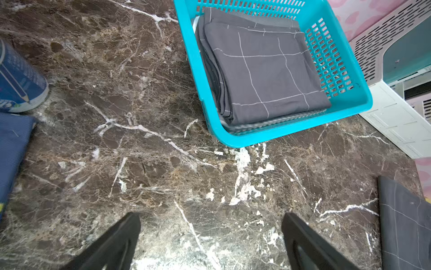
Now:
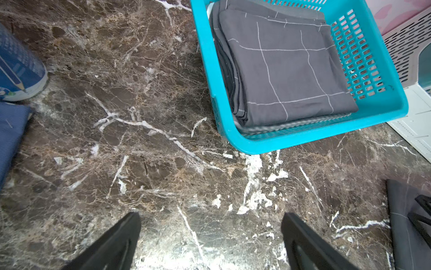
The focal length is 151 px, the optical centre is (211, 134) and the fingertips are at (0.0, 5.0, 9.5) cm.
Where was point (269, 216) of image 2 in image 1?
[259, 205]
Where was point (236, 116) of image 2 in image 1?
[223, 116]
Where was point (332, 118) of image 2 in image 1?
[309, 114]
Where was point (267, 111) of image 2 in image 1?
[250, 111]
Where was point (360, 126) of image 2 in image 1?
[331, 119]
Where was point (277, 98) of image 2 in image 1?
[259, 98]
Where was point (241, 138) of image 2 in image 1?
[227, 134]
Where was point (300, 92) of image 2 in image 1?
[279, 92]
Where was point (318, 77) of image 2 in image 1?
[295, 78]
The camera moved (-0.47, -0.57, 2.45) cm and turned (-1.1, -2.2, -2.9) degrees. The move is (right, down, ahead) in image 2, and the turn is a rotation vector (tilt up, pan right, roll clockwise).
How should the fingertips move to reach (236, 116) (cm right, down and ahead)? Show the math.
Match in image 1: (223, 116)
Lens distortion: small
Without the rotation = (223, 116) rotated by (1.1, 2.2, 2.9) degrees = (230, 114)
Shift in x = 230 − 236 = -6 px, too small to triangulate
Estimated depth ≈ 19.5 cm
Right of the camera ≈ 3.2 cm
Down from the camera ≈ -2.1 cm
From the fingertips = (right, down, depth) − fingertips = (3.2, -2.1, 19.5) − (0.0, 5.0, 9.5) = (3.2, -7.1, 10.0) cm
Would closing now pinch that exact spot? no
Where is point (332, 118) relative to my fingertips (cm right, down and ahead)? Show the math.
Match in image 1: (309, 114)
Lens distortion: small
Without the rotation = (309, 114) rotated by (1.1, 2.2, 2.9) degrees = (319, 116)
Shift in x = 319 − 332 = -13 px
Pixels from centre = 319 − 211 = 108 px
Depth = (focal length × move right − pixels from centre × move ahead) ÷ shift = (151 × (-0.47) − 108 × 2.45) ÷ (-13) = (-70.97 − 264.6) ÷ (-13) = -335.57 ÷ (-13) = 25.8 cm
Right of the camera ≈ 20.6 cm
Down from the camera ≈ -2.4 cm
From the fingertips = (right, down, depth) − fingertips = (20.6, -2.4, 25.8) − (0.0, 5.0, 9.5) = (20.6, -7.4, 16.3) cm
Would closing now pinch that exact spot? no
